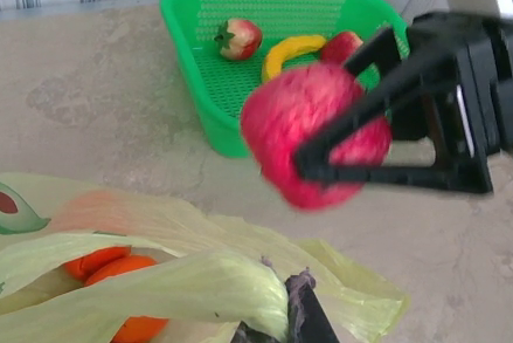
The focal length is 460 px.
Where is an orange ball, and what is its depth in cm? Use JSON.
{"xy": [87, 266], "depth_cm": 37.9}
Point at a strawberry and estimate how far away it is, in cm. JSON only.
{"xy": [240, 38], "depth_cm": 62.4}
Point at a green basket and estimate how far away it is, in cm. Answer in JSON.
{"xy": [284, 8], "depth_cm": 68.4}
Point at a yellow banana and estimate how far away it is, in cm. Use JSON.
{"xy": [295, 47], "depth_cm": 68.6}
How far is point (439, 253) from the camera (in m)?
0.573
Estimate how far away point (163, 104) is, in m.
0.580
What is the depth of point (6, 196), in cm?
35.4
